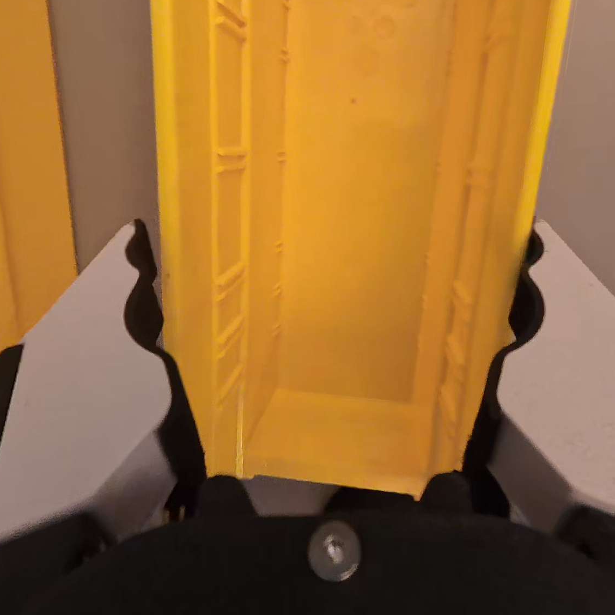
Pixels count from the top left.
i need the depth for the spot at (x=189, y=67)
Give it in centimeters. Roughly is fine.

Roughly 12 centimeters.

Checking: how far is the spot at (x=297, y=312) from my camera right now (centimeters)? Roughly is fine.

I'd say 24 centimeters.

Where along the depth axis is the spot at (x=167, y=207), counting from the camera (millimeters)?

About 128 millimeters from the camera.

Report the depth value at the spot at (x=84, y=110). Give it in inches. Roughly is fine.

Looks like 9 inches.

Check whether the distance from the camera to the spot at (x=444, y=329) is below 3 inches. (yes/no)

no

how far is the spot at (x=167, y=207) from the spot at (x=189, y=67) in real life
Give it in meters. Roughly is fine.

Close to 0.04 meters.

